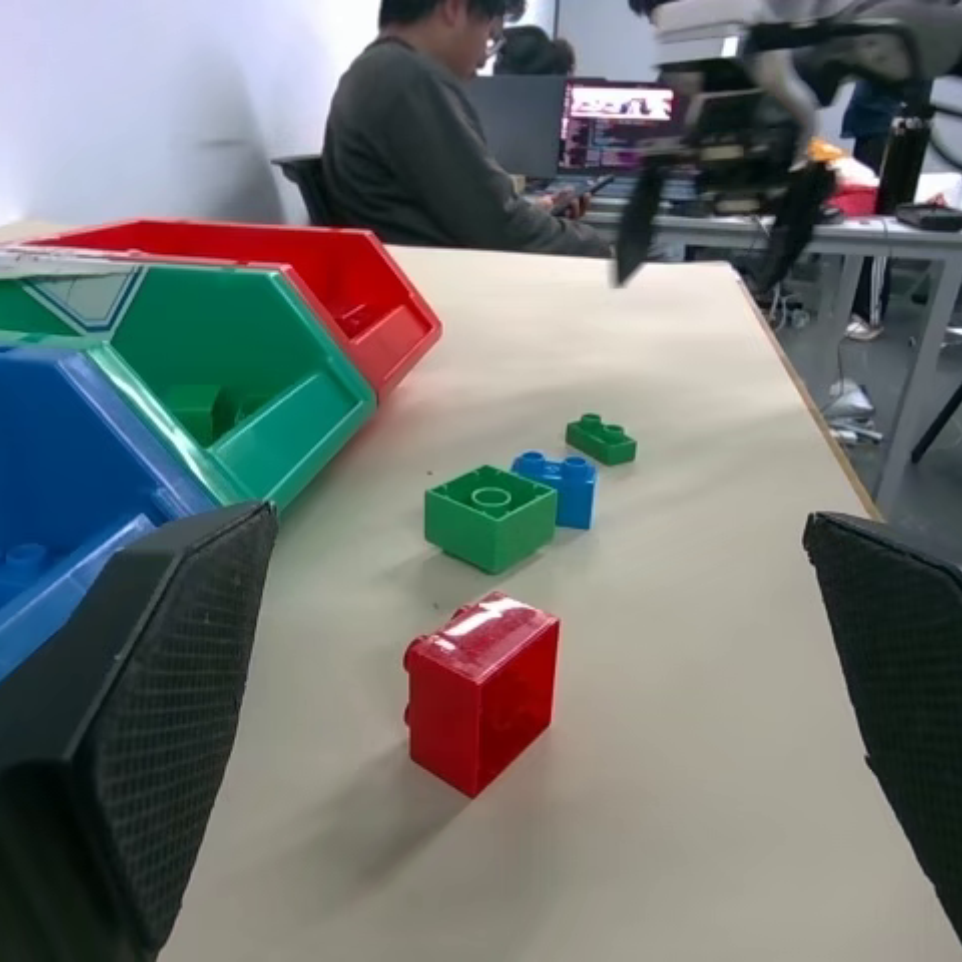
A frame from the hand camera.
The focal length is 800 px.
Q: Verify: width of the red block at (479, 692) > 0.021 meters?
A: Yes.
Q: quick check: the red block at (479, 692) or the person at (427, 139) closer to cam?
A: The red block.
Q: I need the actual distance from the person at (427, 139) to the red block at (479, 692), not the on-screen one.
A: Approx. 1.004 meters.
